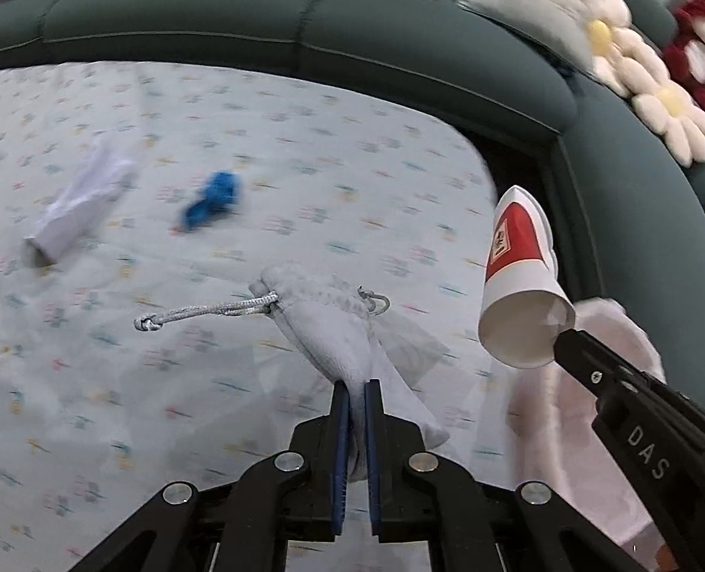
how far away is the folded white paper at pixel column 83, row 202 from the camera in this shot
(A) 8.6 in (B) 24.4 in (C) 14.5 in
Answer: A
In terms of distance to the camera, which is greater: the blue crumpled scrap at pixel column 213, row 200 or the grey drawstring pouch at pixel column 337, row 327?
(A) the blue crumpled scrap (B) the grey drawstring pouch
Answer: A
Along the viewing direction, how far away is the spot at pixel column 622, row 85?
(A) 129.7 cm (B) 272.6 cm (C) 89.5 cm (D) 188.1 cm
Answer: C
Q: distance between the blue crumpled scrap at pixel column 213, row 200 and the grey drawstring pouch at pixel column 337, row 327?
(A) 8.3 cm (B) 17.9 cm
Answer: B
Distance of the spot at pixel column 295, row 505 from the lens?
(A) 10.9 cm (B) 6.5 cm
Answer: B
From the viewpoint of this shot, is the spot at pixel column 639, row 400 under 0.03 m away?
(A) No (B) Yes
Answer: A
